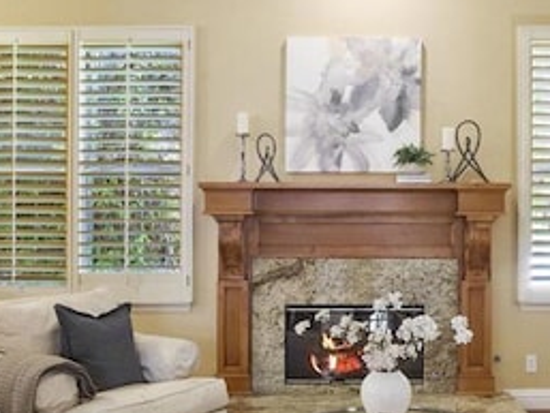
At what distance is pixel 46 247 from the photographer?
5129 millimetres

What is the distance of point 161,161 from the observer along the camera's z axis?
5.06 m

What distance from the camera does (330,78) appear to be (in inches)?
194

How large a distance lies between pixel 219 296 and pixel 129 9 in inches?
81.5

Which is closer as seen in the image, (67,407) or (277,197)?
(67,407)

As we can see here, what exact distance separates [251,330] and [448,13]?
254 cm

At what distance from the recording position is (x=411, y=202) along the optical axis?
4709 millimetres

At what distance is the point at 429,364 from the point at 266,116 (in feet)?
6.63

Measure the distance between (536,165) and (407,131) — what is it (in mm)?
911

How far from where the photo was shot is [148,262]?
5.04 m

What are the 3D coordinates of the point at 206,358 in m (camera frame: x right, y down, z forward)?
(-0.45, 1.05, 5.06)

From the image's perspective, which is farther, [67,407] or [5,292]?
[5,292]

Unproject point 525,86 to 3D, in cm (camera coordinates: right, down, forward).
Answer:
(172, -82, 480)

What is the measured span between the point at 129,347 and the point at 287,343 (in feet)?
4.83

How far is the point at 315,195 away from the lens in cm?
480

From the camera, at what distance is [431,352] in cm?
477

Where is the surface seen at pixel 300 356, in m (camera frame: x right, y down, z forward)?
(0.18, 1.01, 4.88)

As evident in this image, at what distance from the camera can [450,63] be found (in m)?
4.88

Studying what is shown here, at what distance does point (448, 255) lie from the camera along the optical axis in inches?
187

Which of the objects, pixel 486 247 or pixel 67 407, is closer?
pixel 67 407

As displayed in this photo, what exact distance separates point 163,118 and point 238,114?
0.52 m
